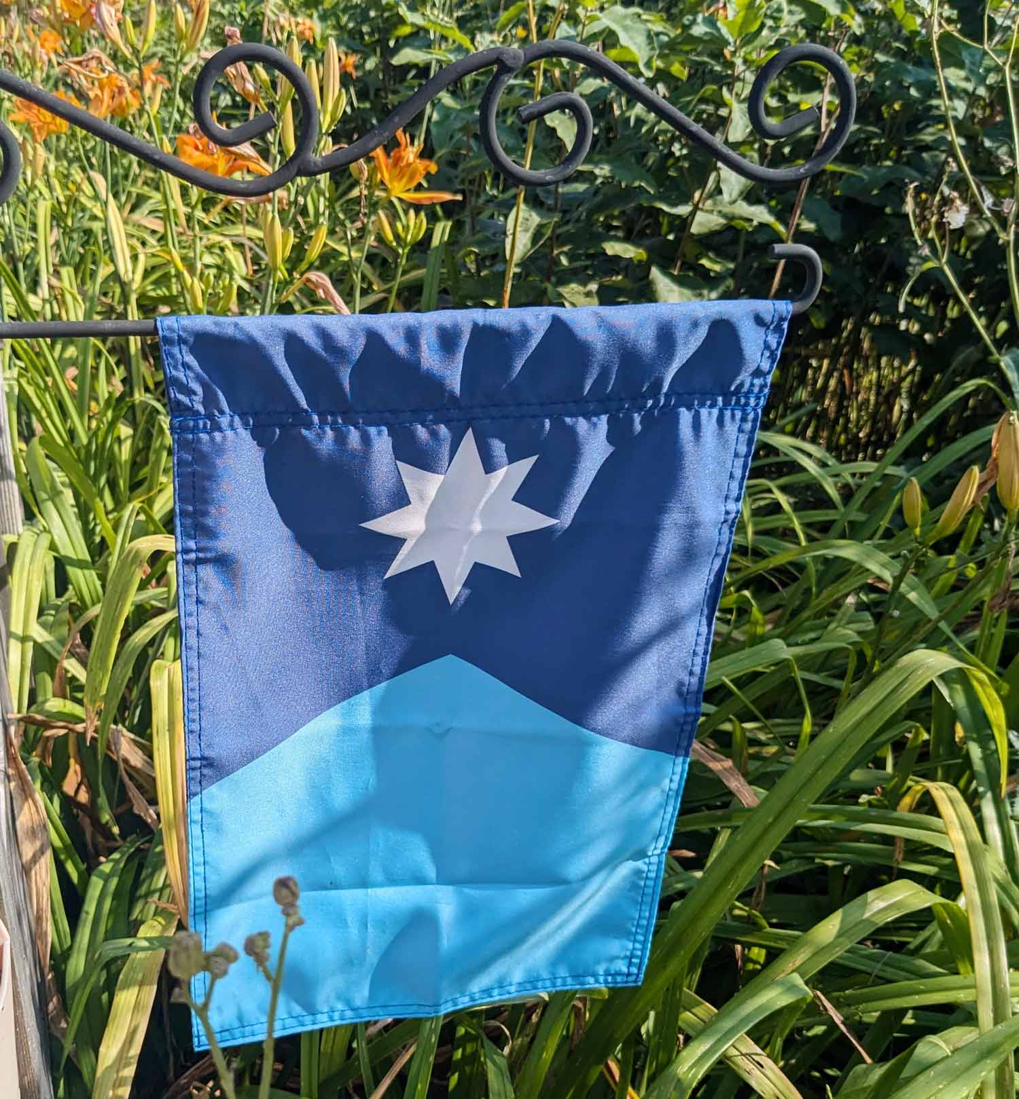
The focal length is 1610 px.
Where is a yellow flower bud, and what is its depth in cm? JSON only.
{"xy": [330, 85], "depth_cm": 122.6}
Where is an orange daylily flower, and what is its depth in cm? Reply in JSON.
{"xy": [218, 155], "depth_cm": 128.8}
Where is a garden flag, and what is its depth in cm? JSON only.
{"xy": [445, 637], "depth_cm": 100.0}
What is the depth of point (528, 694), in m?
1.020
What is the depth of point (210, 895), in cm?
98.8
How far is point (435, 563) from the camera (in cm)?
98.2
